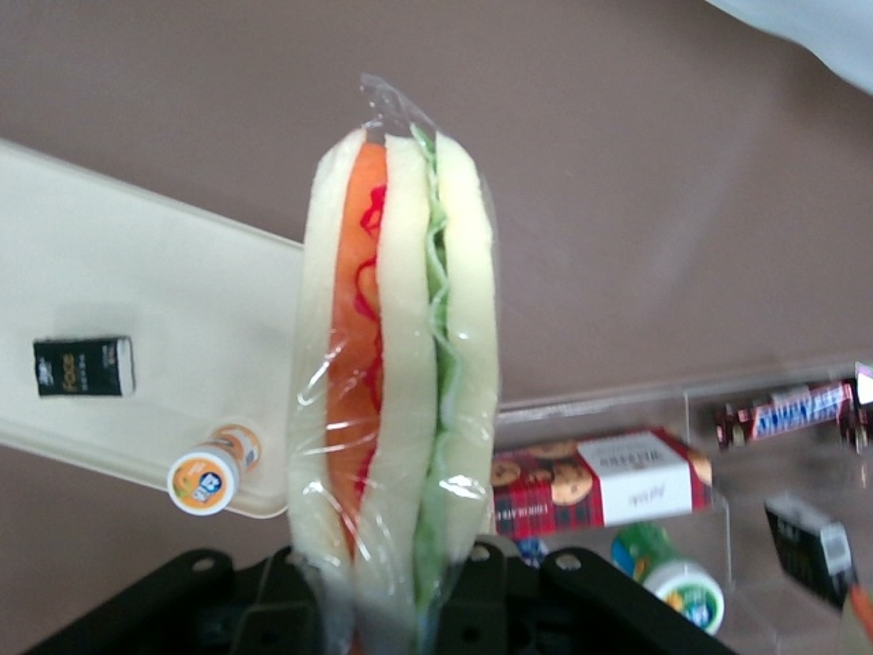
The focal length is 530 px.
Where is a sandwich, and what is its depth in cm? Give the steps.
Position in the image: (396, 382)
Edge pixels: (293, 383), (497, 398)
Size in pixels = √((497 - 293)² + (398 - 383)²) = 205 px
Physical size ≈ 5.0 cm
Depth = focal length × physical size / size in pixels = 530 × 5.0 / 205 = 12.9 cm
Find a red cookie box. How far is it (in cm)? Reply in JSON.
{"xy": [629, 476], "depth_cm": 41.5}
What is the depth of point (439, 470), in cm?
11.9
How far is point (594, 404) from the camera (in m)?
0.523
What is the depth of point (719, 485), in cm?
53.6
